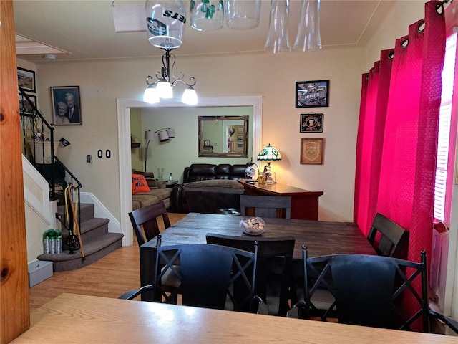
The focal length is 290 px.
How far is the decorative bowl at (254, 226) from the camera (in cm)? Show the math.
Edges: (239, 226), (265, 226)
True size ≈ 18.9 cm
Size in pixels = 265 − 239 = 26 px
Depth = focal length × true size / size in pixels = 290 × 18.9 / 26 = 210.8 cm
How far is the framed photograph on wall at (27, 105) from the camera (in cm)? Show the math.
Edges: (29, 94), (29, 114)
True size ≈ 26.7 cm
Size in pixels = 114 − 94 = 20 px
Depth = focal length × true size / size in pixels = 290 × 26.7 / 20 = 387.1 cm
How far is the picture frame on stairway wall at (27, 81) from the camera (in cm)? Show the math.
Edges: (26, 68), (26, 91)
True size ≈ 32.0 cm
Size in pixels = 91 − 68 = 23 px
Depth = focal length × true size / size in pixels = 290 × 32.0 / 23 = 403.5 cm
